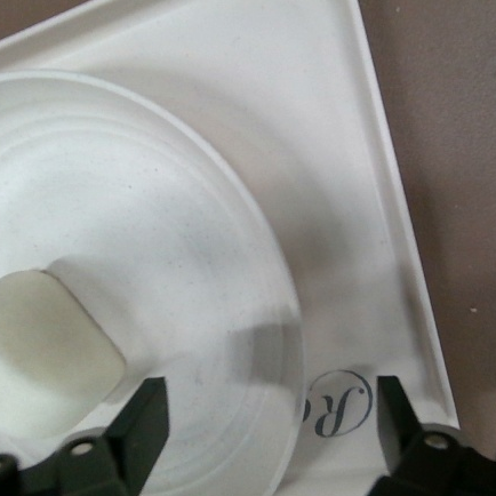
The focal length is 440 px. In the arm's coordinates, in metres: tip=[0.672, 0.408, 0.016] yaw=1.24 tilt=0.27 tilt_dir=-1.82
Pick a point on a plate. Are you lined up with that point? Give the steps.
Plate: at (65, 176)
Spot straight below the gripper: (281, 377)
Offset right in the picture: about -0.093 m
Offset up in the picture: about 0.079 m
Picture right, in the arm's axes = (cos(yaw), sin(yaw)) = (cos(1.24), sin(1.24)) = (0.325, 0.946)
Picture up, in the arm's axes = (-sin(yaw), cos(yaw)) = (-0.946, 0.325)
Move = offset right * picture right + offset up * picture up = -0.093 * (0.325, 0.946) + 0.079 * (-0.946, 0.325) = (-0.105, -0.062) m
Target = tip + move = (0.672, 0.408) + (-0.105, -0.062) = (0.567, 0.346) m
Distance to move = sqrt((-0.105)^2 + (-0.062)^2) = 0.122 m
Lined up (within 0.02 m)? 0.122 >= 0.02, so no
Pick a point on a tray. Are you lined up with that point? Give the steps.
Tray: at (246, 45)
Spot straight below the gripper: (281, 377)
Offset right in the picture: about -0.010 m
Offset up in the picture: about 0.125 m
Picture right, in the arm's axes = (cos(yaw), sin(yaw)) = (cos(1.24), sin(1.24)) = (0.325, 0.946)
Picture up, in the arm's axes = (-sin(yaw), cos(yaw)) = (-0.946, 0.325)
Move = offset right * picture right + offset up * picture up = -0.010 * (0.325, 0.946) + 0.125 * (-0.946, 0.325) = (-0.121, 0.031) m
Target = tip + move = (0.672, 0.408) + (-0.121, 0.031) = (0.551, 0.439) m
Distance to move = sqrt((-0.121)^2 + 0.031^2) = 0.125 m
Lined up (within 0.02 m)? 0.125 >= 0.02, so no
